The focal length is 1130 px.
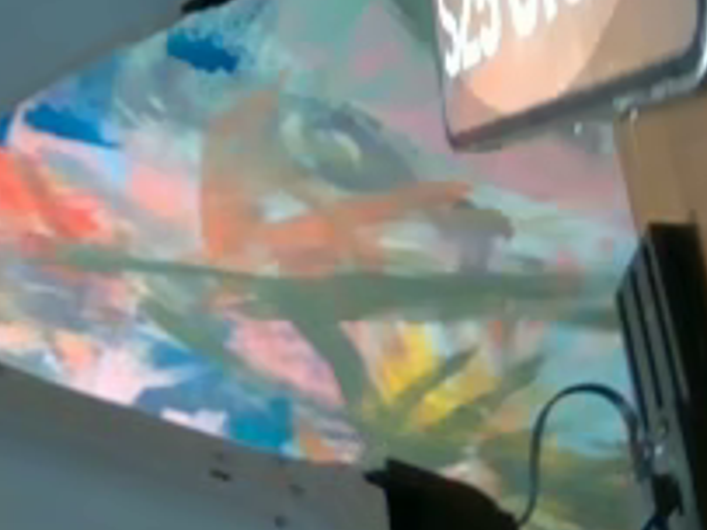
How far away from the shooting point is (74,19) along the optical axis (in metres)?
0.291

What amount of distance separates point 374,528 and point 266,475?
0.044m

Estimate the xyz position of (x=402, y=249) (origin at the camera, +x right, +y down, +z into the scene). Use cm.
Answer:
(4.9, -1.6, 116.6)

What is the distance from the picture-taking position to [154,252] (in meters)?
1.177

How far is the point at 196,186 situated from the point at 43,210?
0.540 feet

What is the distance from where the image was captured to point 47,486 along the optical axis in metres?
0.369

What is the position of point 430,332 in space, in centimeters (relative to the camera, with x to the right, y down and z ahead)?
(8.5, 7.6, 127.4)

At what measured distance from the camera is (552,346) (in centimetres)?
128.6

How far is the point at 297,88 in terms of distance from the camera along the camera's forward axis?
3.274 ft

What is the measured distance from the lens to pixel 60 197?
1.117m

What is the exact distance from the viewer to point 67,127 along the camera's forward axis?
3.410 feet

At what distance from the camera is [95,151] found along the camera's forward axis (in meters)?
1.062

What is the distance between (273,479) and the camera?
0.407m

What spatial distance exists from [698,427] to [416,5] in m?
0.531

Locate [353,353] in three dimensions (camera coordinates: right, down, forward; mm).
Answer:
(-1, 103, 1309)

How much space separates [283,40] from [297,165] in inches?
5.96
